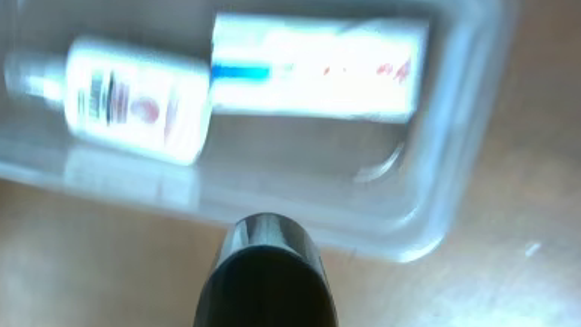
From where the picture was taken, the surface at (309,155) is about thirty-four centimetres away.
The surface at (35,50) lies at roughly thirty-five centimetres from the camera.
The surface at (253,124) is at a depth of thirty-four centimetres.
In terms of distance to the camera, between the surface at (20,187) and the surface at (515,101) the larger belongs to the surface at (20,187).
In this image, the depth of the surface at (408,127) is roughly thirty-three centimetres.
